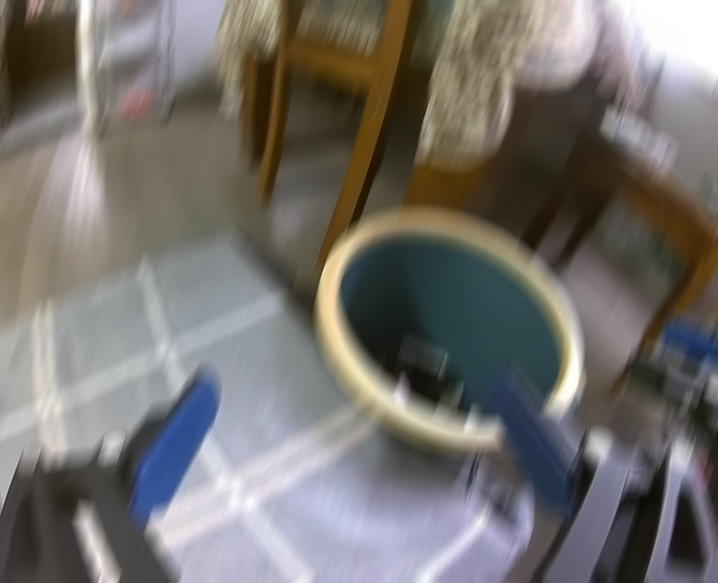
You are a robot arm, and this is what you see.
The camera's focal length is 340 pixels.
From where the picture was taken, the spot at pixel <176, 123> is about 110.2 centimetres away.
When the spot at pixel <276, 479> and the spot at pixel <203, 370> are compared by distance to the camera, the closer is the spot at pixel <276, 479>.
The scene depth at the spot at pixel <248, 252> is 33.5 centimetres.
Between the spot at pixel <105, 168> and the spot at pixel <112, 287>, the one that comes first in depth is the spot at pixel <112, 287>.
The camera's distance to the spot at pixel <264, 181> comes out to 78.2 centimetres.
